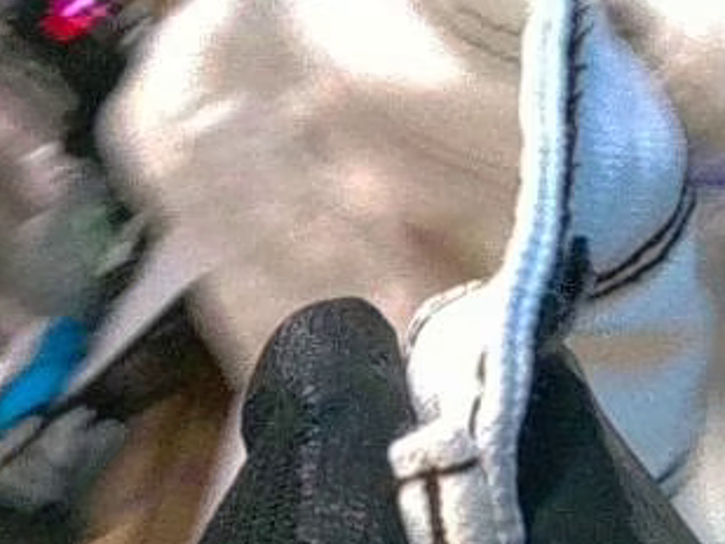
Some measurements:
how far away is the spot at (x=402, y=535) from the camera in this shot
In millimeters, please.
Looks like 62 millimeters.
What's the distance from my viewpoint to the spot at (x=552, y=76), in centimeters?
The camera is 7.4 centimeters from the spot at (x=552, y=76).
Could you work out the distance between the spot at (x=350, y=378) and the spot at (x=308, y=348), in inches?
The distance is about 0.3 inches.
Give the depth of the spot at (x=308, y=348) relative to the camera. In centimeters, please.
Somewhere near 7.9 centimeters.
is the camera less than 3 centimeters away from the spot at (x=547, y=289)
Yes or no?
no
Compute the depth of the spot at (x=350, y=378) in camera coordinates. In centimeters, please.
The camera is 7.3 centimeters from the spot at (x=350, y=378).
